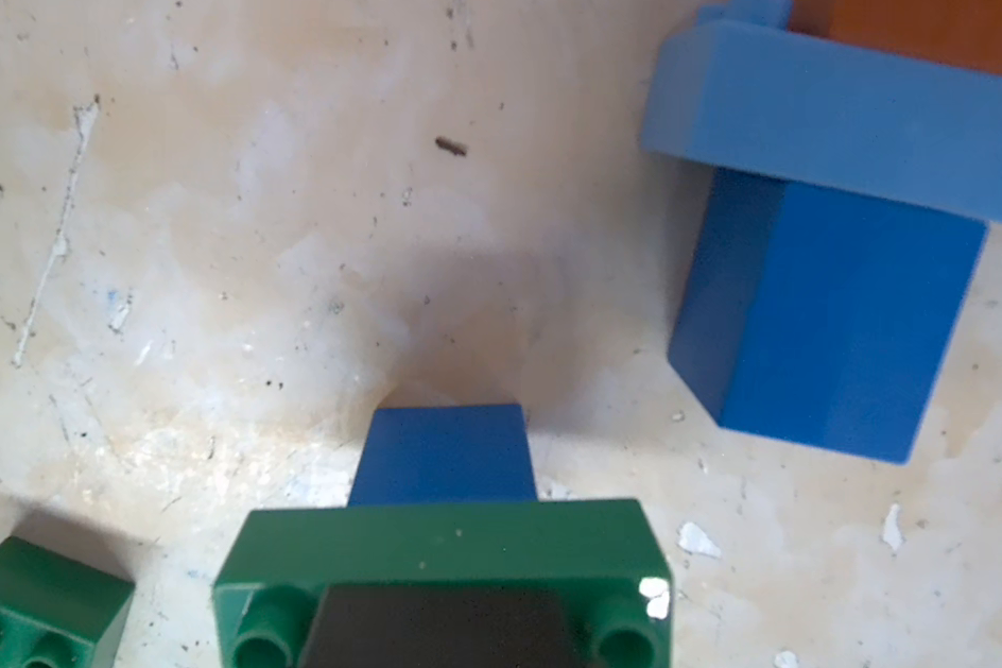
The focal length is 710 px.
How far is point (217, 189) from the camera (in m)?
0.146
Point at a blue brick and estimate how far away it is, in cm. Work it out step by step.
Position in the image: (832, 277)
Endpoints: (791, 440), (850, 194)
Size in pixels = √((850 − 791)² + (440 − 194)²) = 253 px
Real size ≈ 3.8 cm
Depth = focal length × real size / size in pixels = 710 × 3.8 / 253 = 10.7 cm
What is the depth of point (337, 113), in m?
0.141
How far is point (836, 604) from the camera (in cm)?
15.8
